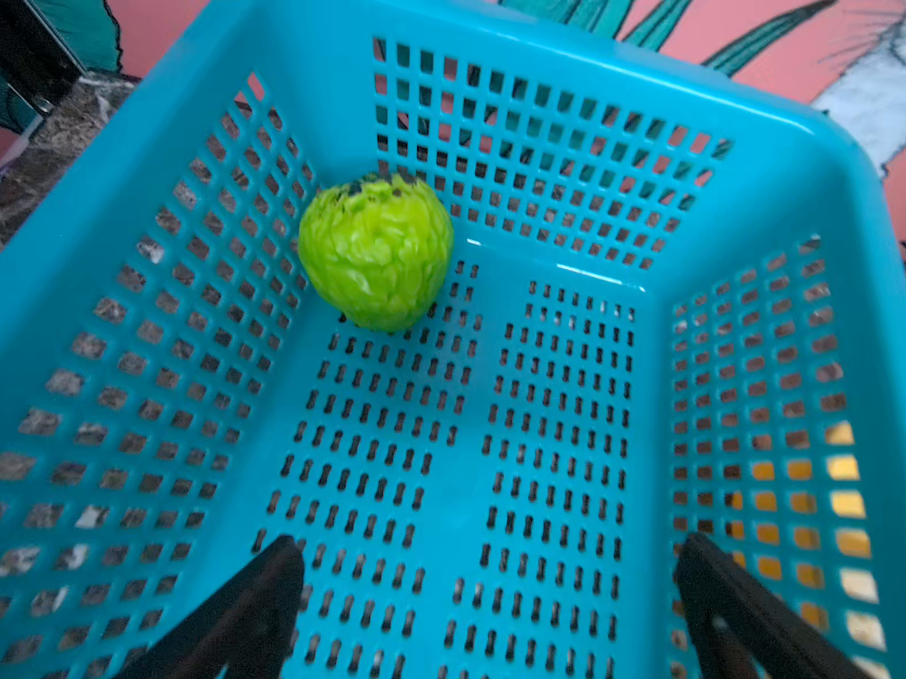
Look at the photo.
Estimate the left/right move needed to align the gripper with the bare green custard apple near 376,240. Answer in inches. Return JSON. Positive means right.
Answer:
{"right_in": -1.7}
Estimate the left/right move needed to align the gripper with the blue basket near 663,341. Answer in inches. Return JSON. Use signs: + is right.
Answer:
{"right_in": 4.0}
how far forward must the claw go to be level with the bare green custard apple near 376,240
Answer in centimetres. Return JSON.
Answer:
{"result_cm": 9.2}
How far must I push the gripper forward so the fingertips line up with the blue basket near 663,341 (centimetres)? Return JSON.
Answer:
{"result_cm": 13.5}
